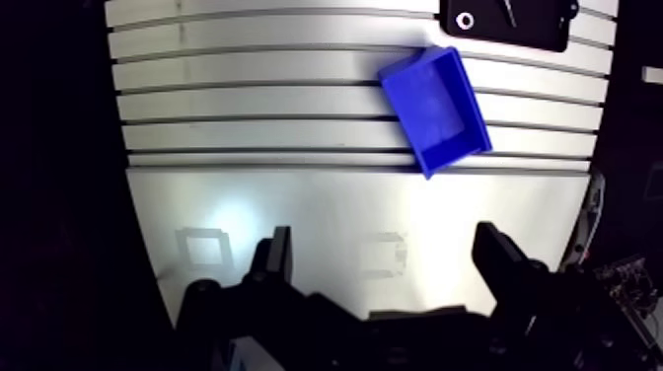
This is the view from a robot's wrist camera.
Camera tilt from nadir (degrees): 25
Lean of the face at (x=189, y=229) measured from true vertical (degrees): 90
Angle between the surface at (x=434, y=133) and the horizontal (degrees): 2
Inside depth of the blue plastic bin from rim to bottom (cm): 7
